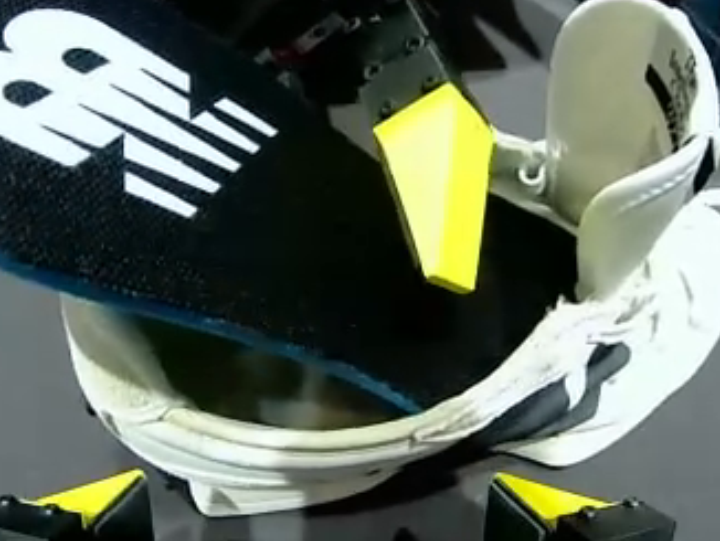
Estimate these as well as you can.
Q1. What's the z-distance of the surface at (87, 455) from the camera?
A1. Around 0.175 m.

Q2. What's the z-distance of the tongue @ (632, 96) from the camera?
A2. Around 0.096 m.

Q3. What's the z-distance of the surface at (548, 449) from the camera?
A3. Around 0.173 m.

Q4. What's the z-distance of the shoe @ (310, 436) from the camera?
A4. Around 0.105 m.

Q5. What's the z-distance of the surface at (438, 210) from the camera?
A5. Around 0.087 m.

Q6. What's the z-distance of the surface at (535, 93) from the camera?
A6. Around 0.328 m.

